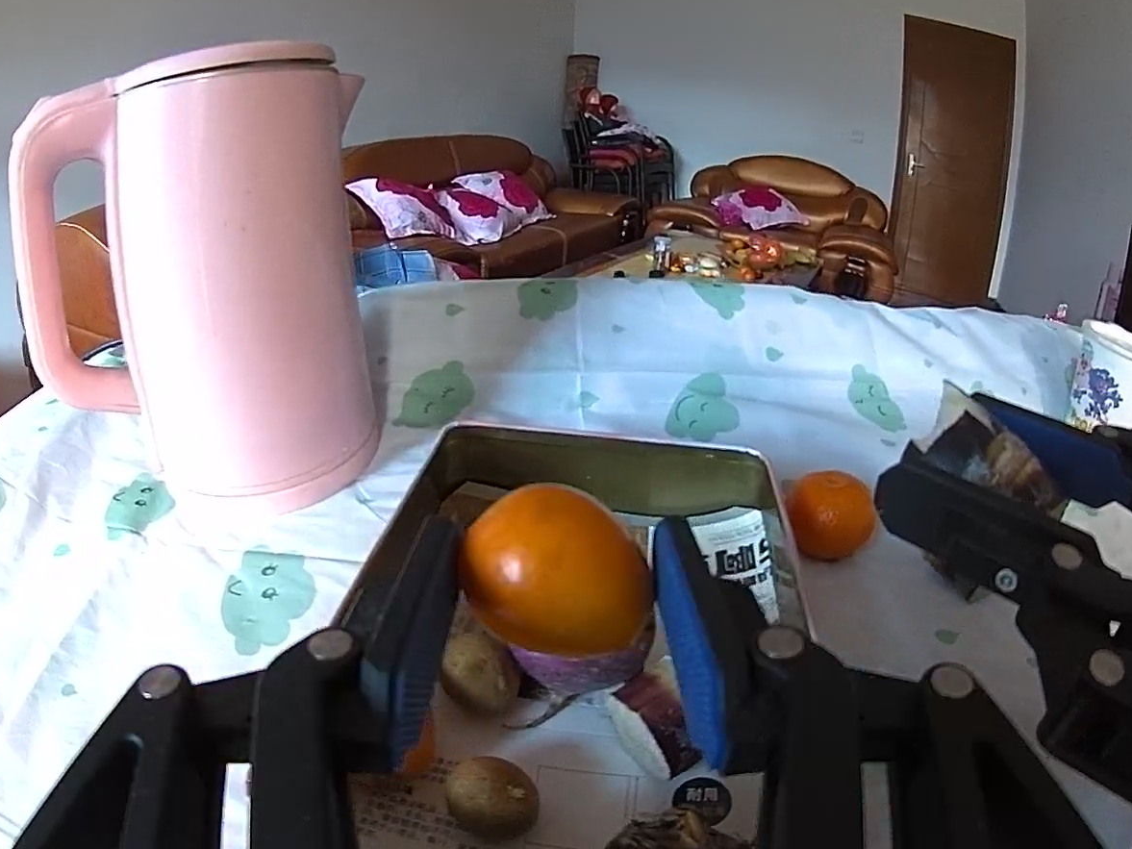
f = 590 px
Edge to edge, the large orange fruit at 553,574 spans 3.7 cm.
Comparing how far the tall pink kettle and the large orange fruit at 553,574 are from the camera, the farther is the tall pink kettle.
